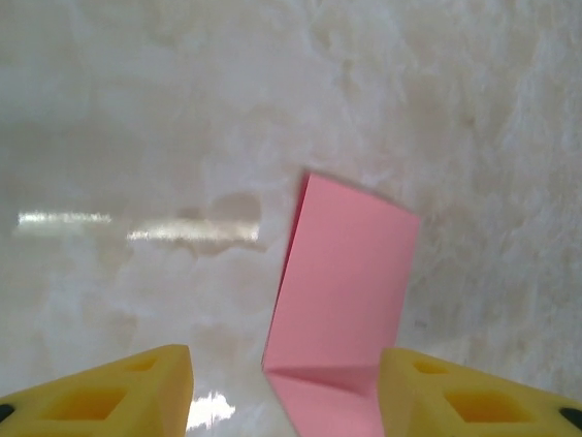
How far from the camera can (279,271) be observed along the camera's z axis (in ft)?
0.642

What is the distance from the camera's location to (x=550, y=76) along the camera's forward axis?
0.397m

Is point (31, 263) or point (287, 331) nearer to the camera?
point (31, 263)

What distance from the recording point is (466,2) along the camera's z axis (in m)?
0.295

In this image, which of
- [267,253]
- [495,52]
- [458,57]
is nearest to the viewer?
[267,253]

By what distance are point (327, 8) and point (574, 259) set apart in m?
0.416

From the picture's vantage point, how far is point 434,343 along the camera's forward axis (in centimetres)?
28.4

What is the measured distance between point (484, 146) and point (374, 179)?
13.5 cm

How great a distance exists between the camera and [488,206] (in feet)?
1.066

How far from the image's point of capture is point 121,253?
0.489 ft

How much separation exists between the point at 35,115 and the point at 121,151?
29mm

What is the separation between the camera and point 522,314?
0.374 metres

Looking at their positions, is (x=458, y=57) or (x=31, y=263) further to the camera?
(x=458, y=57)

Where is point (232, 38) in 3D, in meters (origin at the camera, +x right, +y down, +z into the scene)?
(-0.025, -0.078, 0.175)

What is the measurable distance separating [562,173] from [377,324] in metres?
0.316

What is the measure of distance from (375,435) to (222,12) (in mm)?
244

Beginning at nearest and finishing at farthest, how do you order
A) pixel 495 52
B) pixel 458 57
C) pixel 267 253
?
pixel 267 253, pixel 458 57, pixel 495 52

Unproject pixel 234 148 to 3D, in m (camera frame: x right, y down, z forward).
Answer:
(-0.025, -0.031, 0.177)

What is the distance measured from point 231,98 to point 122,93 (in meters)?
0.047

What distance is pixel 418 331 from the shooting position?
0.270 meters

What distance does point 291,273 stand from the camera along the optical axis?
20.0cm

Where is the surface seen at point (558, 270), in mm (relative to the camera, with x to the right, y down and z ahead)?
(280, 54, 427)
